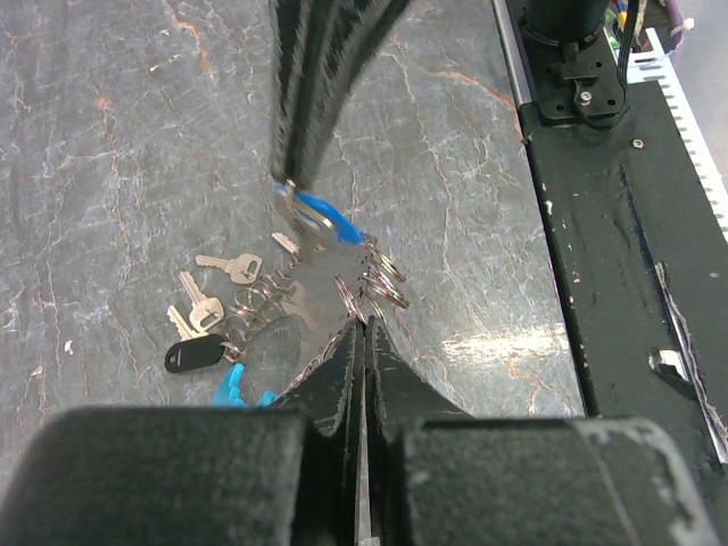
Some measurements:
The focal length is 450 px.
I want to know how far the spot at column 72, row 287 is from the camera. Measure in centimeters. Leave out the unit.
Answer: 33.6
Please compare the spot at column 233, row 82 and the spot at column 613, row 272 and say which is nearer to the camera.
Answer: spot at column 613, row 272
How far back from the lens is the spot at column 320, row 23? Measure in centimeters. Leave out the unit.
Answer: 9.3
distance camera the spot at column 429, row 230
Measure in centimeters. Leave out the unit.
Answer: 32.9
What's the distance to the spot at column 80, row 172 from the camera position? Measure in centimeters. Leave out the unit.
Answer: 37.8
